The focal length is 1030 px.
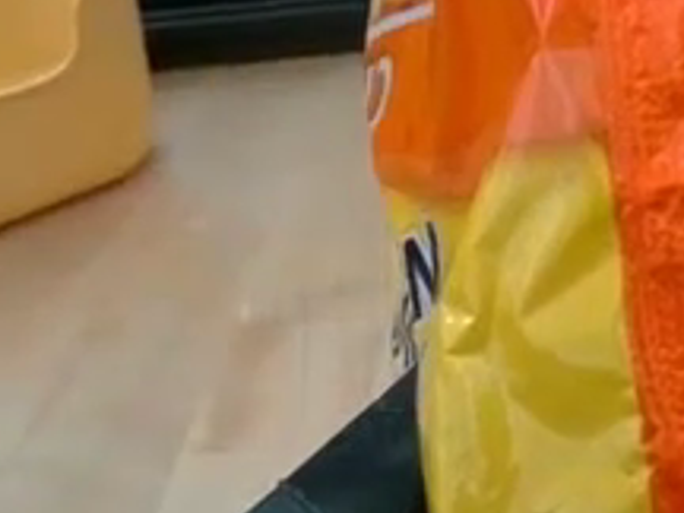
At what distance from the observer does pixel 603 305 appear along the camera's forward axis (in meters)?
0.07

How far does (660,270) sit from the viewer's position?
6.3cm

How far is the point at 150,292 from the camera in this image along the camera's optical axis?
0.33 m

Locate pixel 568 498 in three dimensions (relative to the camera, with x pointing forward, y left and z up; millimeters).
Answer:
(66, -15, -16)

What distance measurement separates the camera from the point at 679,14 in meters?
0.07

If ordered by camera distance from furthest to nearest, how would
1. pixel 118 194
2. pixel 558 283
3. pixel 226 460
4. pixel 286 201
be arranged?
pixel 118 194 → pixel 286 201 → pixel 226 460 → pixel 558 283

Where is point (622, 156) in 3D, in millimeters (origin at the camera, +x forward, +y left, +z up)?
(65, -18, 6)

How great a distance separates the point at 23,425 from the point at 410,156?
0.22 meters

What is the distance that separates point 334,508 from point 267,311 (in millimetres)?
232

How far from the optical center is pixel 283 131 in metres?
0.40

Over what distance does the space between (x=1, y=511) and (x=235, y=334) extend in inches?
2.95

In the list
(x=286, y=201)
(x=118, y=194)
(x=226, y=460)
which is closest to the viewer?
(x=226, y=460)

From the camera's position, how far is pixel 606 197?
6.5cm

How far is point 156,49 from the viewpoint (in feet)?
1.52

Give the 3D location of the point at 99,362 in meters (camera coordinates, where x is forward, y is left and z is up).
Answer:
(0.301, 0.067, -0.030)

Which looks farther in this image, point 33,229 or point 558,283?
point 33,229

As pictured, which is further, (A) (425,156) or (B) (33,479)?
(B) (33,479)

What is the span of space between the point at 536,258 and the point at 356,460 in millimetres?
24

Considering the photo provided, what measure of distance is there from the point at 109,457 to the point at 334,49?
0.23 m

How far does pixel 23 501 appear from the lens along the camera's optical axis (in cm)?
26.2

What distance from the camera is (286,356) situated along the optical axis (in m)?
0.29

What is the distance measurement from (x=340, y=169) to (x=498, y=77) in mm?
292
